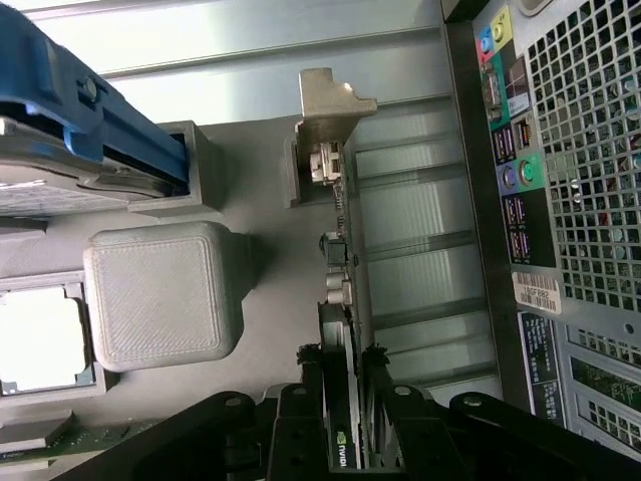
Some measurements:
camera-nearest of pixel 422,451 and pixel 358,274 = pixel 422,451
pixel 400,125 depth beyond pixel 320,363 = 8.9 cm
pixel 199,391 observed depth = 21.9 cm
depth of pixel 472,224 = 22.7 cm
